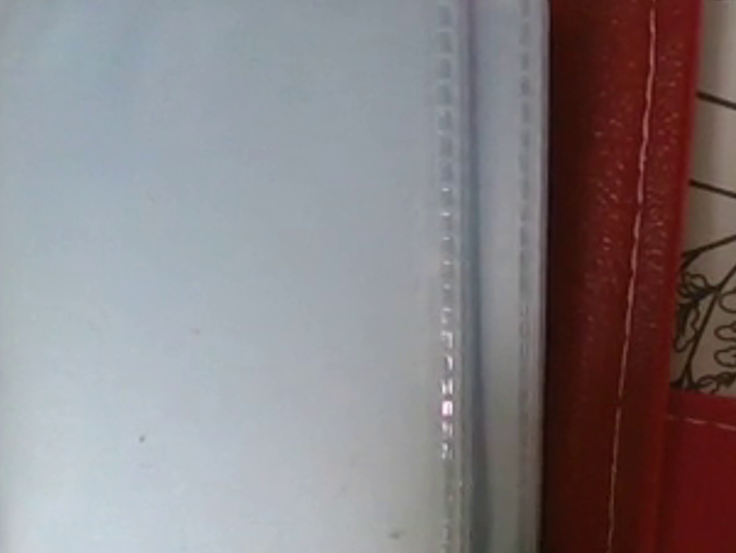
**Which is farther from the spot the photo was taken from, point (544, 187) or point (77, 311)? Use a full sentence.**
Of point (544, 187) and point (77, 311), the more distant from the viewpoint is point (77, 311).

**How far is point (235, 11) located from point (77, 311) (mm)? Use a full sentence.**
The direct distance between point (235, 11) and point (77, 311) works out to 35 mm.

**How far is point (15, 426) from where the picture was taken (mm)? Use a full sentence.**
The z-distance from the camera to point (15, 426) is 108 mm.

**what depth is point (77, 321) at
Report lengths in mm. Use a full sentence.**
The camera is separated from point (77, 321) by 102 mm.

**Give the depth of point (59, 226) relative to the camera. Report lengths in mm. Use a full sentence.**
From the lens, point (59, 226) is about 101 mm away.

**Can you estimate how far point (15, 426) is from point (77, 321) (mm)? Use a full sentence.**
The 3D distance between point (77, 321) and point (15, 426) comes to 15 mm.

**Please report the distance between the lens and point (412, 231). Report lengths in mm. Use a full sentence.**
From the lens, point (412, 231) is about 84 mm away.

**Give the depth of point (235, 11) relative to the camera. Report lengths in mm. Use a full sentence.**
The camera sees point (235, 11) at a depth of 89 mm.

